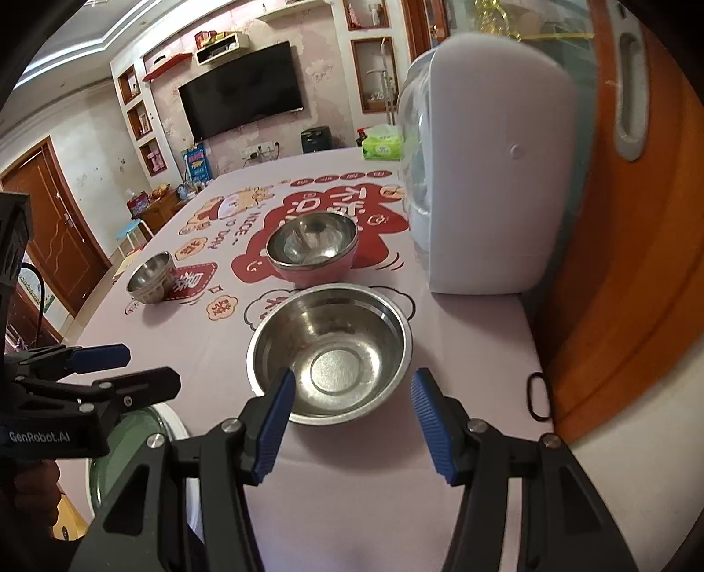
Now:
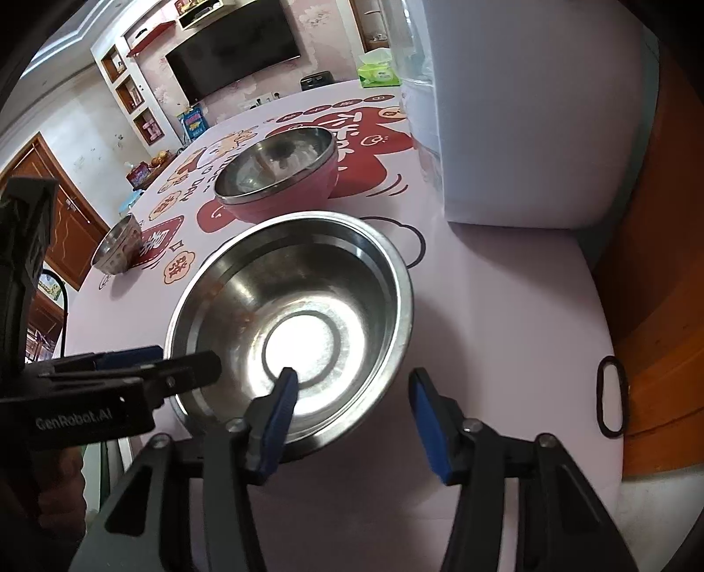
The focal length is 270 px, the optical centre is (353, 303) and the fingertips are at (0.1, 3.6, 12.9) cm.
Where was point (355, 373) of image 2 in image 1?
[374, 385]
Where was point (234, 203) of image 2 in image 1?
[287, 269]
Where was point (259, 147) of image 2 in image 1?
[299, 222]
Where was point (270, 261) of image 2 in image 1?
[315, 313]
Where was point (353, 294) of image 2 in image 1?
[372, 337]
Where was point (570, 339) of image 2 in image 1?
[510, 364]
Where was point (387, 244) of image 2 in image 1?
[398, 310]
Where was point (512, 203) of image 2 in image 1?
[473, 281]
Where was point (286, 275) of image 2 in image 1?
[325, 323]
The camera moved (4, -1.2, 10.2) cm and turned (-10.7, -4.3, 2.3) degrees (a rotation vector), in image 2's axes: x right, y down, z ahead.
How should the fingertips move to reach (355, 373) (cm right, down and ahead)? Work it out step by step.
In image 1: (374, 385)
Lens distortion: small
With the camera's turn undone = (374, 385) rotated by (10.7, 4.3, -2.3) degrees = (396, 332)
Shift in x = 396 − 355 = 41 px
Pixels from centre = 396 − 353 = 43 px
Depth = (focal length × move right − pixels from centre × move ahead) ÷ shift = (270 × 4 − 43 × 10.2) ÷ 41 = (1080 − 438.6) ÷ 41 = 641.4 ÷ 41 = 15.6 cm
Right of the camera ≈ 0.1 cm
Down from the camera ≈ 4.2 cm
Offset = (right, down, depth) − fingertips = (0.1, 4.2, 15.6) − (0.1, 3.6, 12.9) = (0.0, 0.6, 2.7) cm
Between the fingers? no
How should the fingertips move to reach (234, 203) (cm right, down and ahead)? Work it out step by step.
In image 1: (287, 269)
Lens distortion: too large to triangulate
Depth ≈ 19.0 cm
Right of the camera ≈ -9.5 cm
Down from the camera ≈ -8.0 cm
Offset = (right, down, depth) − fingertips = (-9.5, -8.0, 19.0) − (0.1, 3.6, 12.9) = (-9.6, -11.6, 6.1) cm
Between the fingers? no
